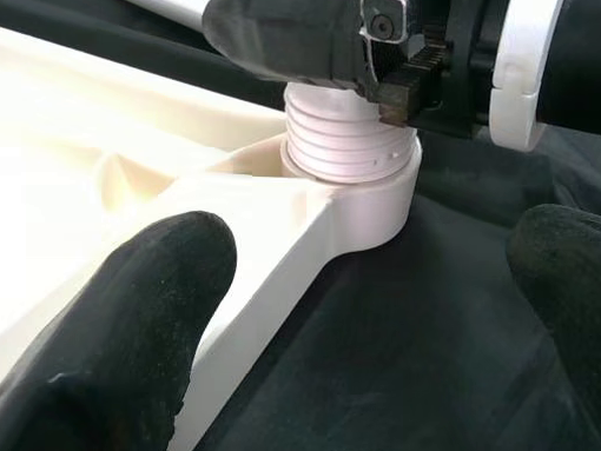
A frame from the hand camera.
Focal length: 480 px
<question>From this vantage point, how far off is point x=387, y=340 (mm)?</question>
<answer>161</answer>
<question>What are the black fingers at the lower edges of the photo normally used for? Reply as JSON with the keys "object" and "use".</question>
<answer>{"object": "black gripper fingers", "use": "grasping and holding objects"}</answer>
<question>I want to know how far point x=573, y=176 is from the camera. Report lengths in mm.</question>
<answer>217</answer>
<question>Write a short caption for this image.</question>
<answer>Gripper working at a ridged white plastic fitting</answer>
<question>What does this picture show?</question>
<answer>A close-up from a gripper's camera shows a black mechanical tool at a ridged white cylinder set in the rounded corner of a white plastic piece, with dark material underneath.</answer>
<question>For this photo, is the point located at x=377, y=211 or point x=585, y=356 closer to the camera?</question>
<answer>point x=585, y=356</answer>
